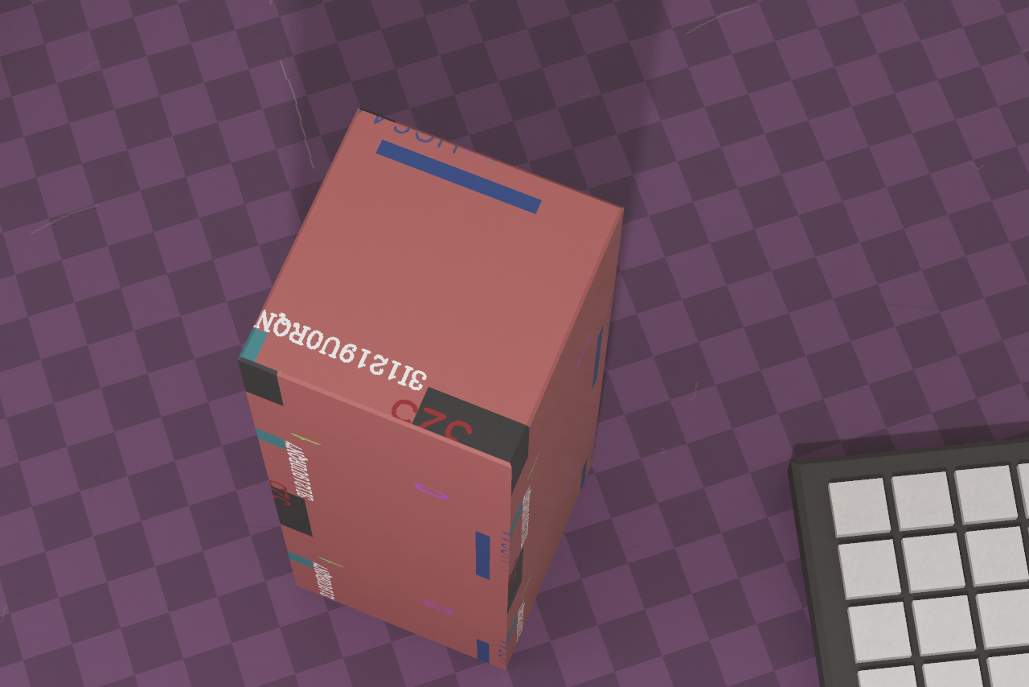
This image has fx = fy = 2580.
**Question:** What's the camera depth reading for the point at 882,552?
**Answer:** 29.8 in or so.

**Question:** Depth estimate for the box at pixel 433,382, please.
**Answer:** Approximately 23.0 in.

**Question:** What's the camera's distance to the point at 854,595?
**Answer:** I'd say 29.7 in.

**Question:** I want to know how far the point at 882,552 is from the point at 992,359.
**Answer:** Around 3.1 in.

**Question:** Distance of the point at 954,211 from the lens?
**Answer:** 32.1 in.

